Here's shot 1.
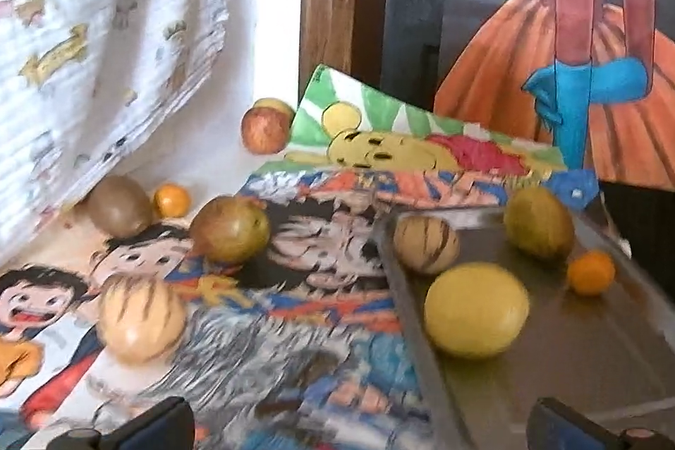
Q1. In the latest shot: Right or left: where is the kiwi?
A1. Left.

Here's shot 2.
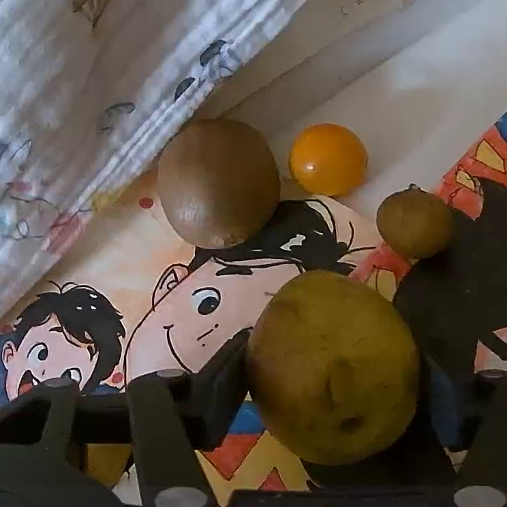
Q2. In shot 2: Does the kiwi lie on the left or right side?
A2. Right.

